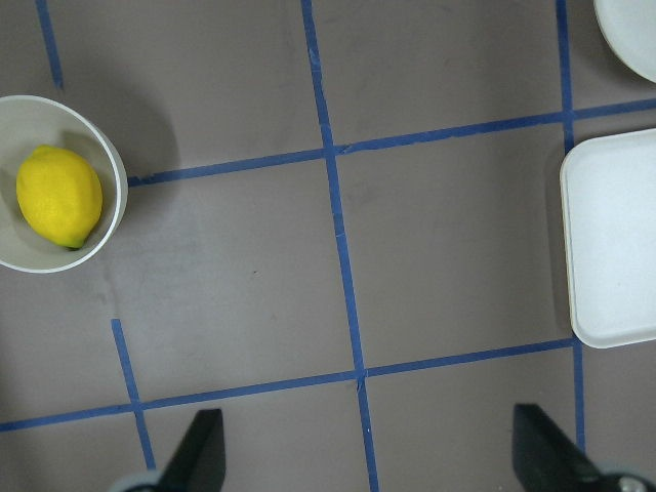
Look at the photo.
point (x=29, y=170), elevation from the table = 58 mm
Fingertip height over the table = 335 mm
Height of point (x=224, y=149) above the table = 0 mm
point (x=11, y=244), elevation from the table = 50 mm
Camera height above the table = 481 mm
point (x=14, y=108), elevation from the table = 56 mm
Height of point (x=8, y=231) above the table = 40 mm
